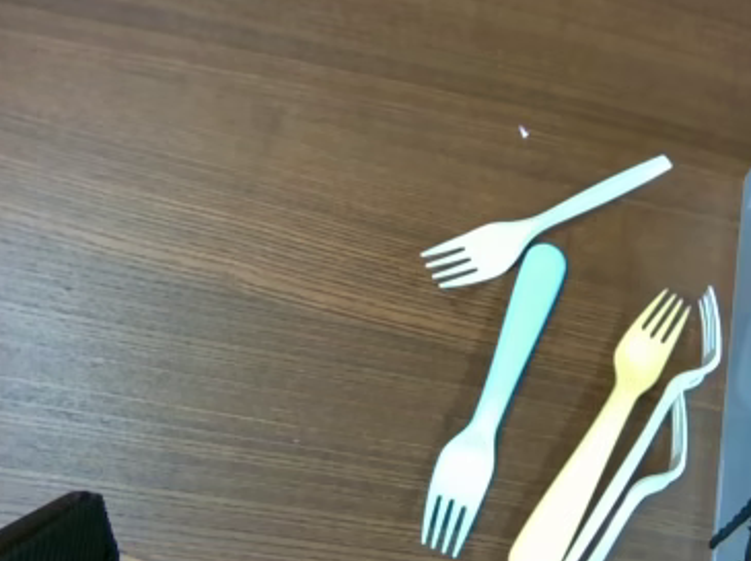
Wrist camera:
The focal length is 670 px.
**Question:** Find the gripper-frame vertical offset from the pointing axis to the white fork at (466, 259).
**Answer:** 63 mm down.

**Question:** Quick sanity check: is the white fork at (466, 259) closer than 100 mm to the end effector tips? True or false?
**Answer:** False.

